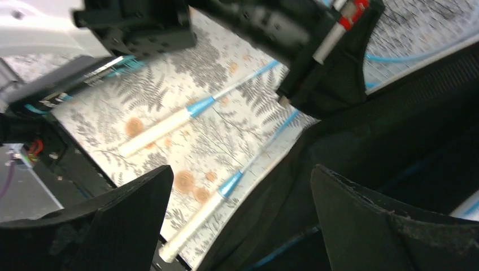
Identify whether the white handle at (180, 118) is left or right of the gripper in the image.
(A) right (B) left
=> (B)
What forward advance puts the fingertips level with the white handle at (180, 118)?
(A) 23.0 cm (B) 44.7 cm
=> (A)
